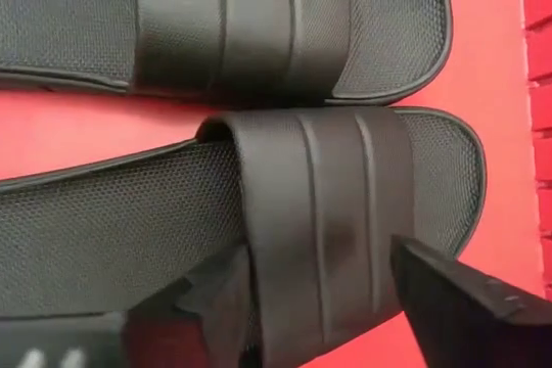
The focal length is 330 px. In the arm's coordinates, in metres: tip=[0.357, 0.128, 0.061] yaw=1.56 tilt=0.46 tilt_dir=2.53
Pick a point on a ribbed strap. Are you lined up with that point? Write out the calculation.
Ribbed strap: at (326, 156)
Where the gripper would land: (319, 244)
Offset right in the image ≈ 0.002 m
Offset up in the image ≈ 0.029 m
Image right, in the arm's axes = (cos(yaw), sin(yaw)) = (cos(1.56), sin(1.56)) = (0.011, 1.000)
Image up, in the arm's axes = (-sin(yaw), cos(yaw)) = (-1.000, 0.011)
Move = offset right * image right + offset up * image up = 0.002 * (0.011, 1.000) + 0.029 * (-1.000, 0.011) = (-0.029, 0.002) m
Goal = tip + move = (0.357, 0.128) + (-0.029, 0.002) = (0.328, 0.130) m
Distance to move = sqrt((-0.029)^2 + 0.002^2) = 0.029 m
Lined up (within 0.02 m)? 0.029 >= 0.02, so no
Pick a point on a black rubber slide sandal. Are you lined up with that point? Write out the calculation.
Black rubber slide sandal: at (220, 51)
Where the gripper would land: (319, 244)
Offset right in the image ≈ -0.034 m
Offset up in the image ≈ 0.062 m
Image right, in the arm's axes = (cos(yaw), sin(yaw)) = (cos(1.56), sin(1.56)) = (0.011, 1.000)
Image up, in the arm's axes = (-sin(yaw), cos(yaw)) = (-1.000, 0.011)
Move = offset right * image right + offset up * image up = -0.034 * (0.011, 1.000) + 0.062 * (-1.000, 0.011) = (-0.062, -0.033) m
Goal = tip + move = (0.357, 0.128) + (-0.062, -0.033) = (0.295, 0.095) m
Distance to move = sqrt((-0.062)^2 + (-0.033)^2) = 0.070 m
Lined up (within 0.02 m)? 0.070 >= 0.02, so no
